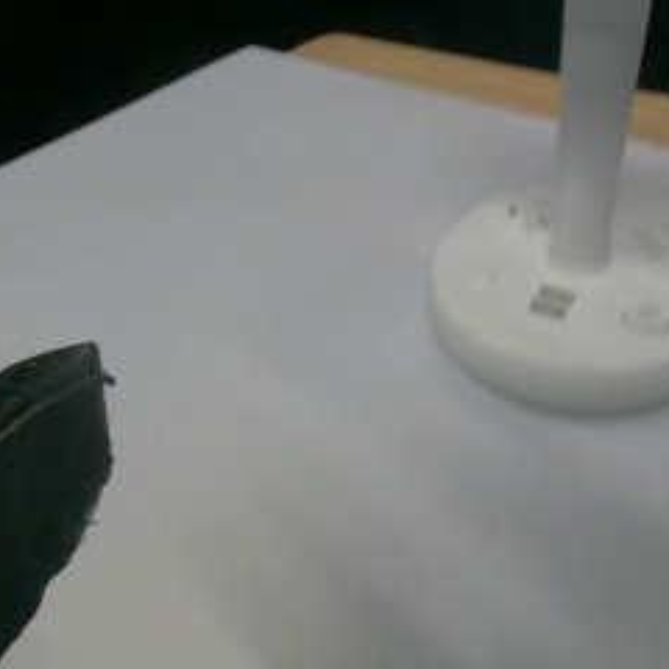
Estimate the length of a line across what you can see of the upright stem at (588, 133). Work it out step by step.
Real size: about 2.1 cm
Opposite edges: (560, 131), (626, 136)
Size in the image = sqrt((626 - 560)^2 + (136 - 131)^2) = 66 px
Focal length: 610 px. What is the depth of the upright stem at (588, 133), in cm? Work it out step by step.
Distance = focal length * real size / size in the image = 610 * 2.1 / 66 = 19.4 cm
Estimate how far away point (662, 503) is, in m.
0.193
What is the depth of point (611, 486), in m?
0.200
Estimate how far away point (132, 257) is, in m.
0.350
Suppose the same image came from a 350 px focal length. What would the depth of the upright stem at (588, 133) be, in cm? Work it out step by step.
Distance = focal length * real size / size in the image = 350 * 2.1 / 66 = 11.1 cm
